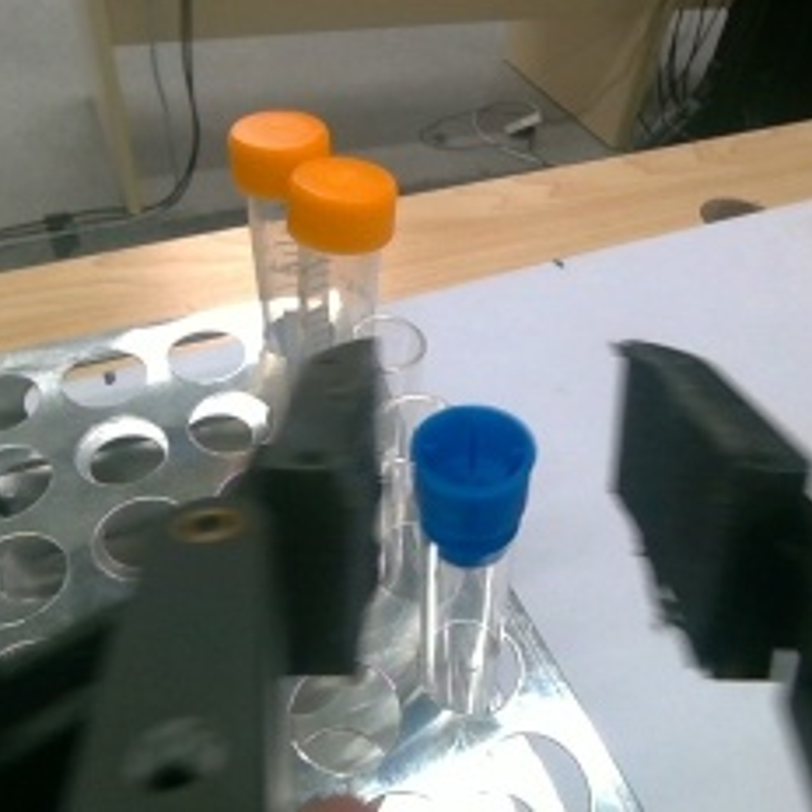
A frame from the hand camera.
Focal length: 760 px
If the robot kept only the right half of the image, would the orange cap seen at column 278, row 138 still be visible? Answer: no
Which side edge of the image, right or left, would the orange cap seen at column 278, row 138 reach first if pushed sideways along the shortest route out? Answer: left
